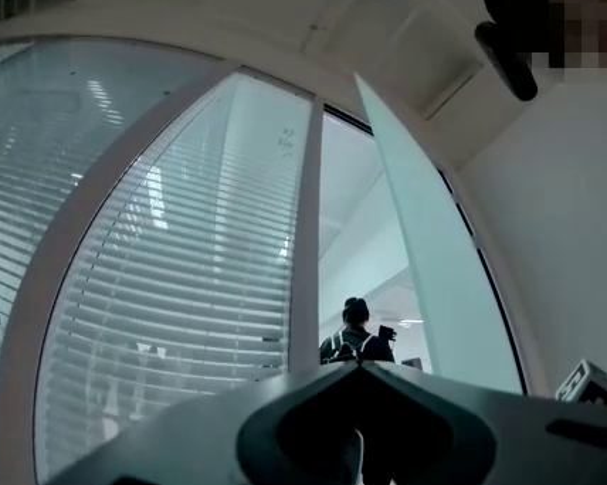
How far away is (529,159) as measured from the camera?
790 mm

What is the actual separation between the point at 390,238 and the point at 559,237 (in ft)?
6.08

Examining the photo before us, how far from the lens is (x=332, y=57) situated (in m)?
1.70

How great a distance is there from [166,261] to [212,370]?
0.610 feet

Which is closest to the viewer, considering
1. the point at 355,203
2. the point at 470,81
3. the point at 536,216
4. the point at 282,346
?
the point at 282,346

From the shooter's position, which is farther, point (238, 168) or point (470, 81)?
point (470, 81)

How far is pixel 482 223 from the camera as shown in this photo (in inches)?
38.62

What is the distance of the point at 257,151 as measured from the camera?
1.871 ft

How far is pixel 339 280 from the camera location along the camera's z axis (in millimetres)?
3380

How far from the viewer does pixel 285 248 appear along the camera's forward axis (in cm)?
43.7

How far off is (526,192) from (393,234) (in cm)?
162.4

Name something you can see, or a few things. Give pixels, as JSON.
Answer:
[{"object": "person", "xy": [358, 335]}]

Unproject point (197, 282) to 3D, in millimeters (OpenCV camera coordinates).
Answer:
(-174, 63, 347)

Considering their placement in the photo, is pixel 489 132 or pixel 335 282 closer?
pixel 489 132

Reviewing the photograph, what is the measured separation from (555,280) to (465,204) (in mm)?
649

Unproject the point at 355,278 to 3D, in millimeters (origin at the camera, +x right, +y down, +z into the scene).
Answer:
(727, 521, 2971)

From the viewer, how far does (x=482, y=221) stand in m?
0.99

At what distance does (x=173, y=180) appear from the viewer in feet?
1.42
